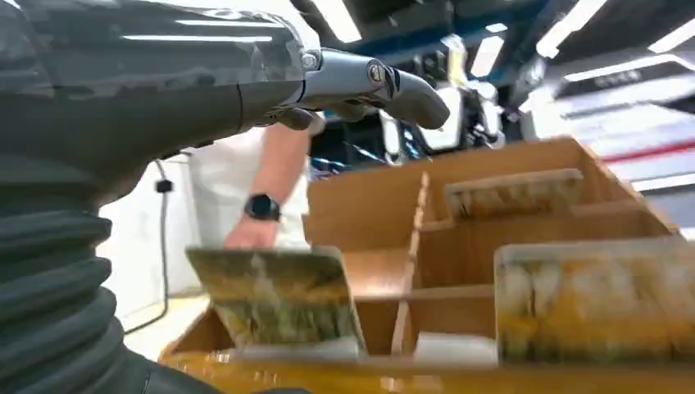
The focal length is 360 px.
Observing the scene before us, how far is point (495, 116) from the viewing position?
1929mm

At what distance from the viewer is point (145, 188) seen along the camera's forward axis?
574mm

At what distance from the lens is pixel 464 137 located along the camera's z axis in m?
1.956
